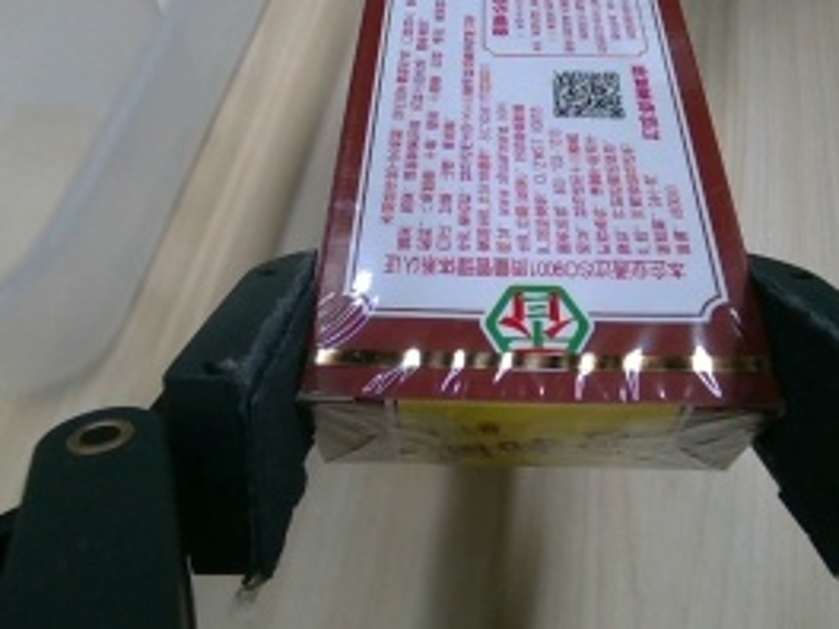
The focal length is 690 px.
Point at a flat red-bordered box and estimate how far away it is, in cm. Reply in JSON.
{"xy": [529, 135], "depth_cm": 9.0}
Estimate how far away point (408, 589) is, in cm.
14.2
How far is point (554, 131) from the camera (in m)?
0.091
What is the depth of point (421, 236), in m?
0.082
